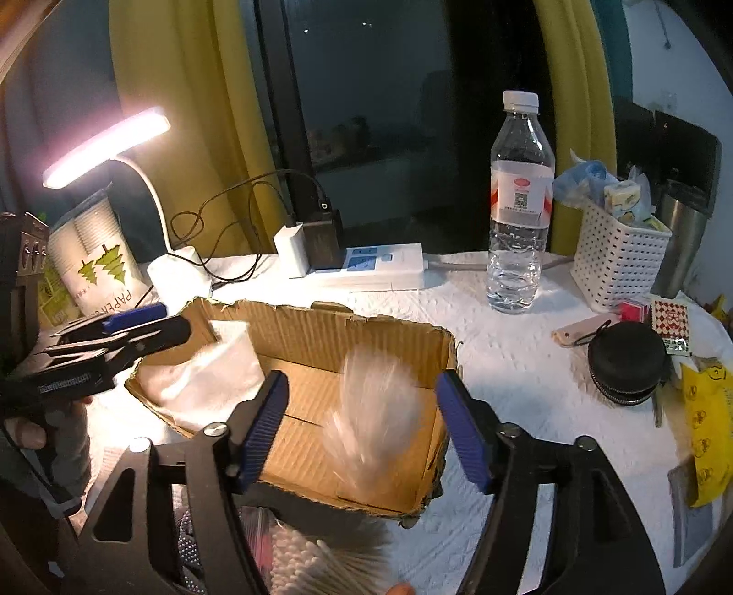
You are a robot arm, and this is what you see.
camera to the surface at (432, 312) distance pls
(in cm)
Roughly 30.2 cm.
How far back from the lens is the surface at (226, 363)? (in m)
The surface at (226, 363) sits about 0.225 m away.
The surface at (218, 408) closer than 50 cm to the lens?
yes
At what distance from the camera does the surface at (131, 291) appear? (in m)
Approximately 0.349 m.
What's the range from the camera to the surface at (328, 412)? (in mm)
Roughly 218 mm.
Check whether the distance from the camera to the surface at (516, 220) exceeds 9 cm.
yes
